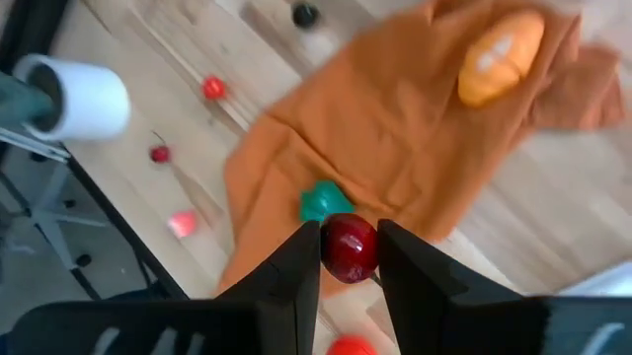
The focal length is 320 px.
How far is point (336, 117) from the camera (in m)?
0.313
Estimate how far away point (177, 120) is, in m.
0.390
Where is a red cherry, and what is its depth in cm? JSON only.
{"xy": [348, 233], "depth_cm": 9.9}
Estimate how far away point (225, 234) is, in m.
0.389
